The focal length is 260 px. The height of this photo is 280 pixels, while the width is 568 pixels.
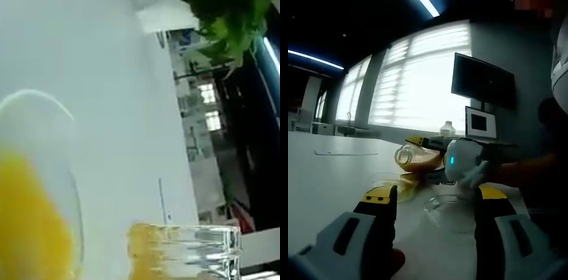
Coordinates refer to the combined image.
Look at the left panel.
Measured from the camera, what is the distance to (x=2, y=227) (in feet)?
0.29

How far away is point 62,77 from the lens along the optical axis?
174 millimetres

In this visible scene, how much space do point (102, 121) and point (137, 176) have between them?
0.10 m

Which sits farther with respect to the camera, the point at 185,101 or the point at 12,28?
the point at 185,101

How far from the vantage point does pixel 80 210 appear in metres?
0.15

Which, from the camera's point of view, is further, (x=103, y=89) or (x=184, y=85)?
(x=184, y=85)

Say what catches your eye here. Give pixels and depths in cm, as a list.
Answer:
- Petri dish [11, 208]: 9.8 cm

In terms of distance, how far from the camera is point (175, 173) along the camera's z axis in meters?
0.60

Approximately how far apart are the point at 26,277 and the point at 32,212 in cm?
3.0

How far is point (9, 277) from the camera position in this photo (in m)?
0.08

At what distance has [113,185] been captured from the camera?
0.718 feet

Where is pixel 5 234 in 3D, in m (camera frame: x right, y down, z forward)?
(-0.055, 0.033, 0.089)

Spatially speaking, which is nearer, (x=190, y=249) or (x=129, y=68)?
(x=190, y=249)

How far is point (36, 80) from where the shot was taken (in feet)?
0.46

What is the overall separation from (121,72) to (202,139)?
4.40m

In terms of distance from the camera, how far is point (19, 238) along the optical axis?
95 millimetres

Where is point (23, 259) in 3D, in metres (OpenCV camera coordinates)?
(-0.051, 0.045, 0.093)

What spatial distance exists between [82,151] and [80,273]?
8.1 centimetres
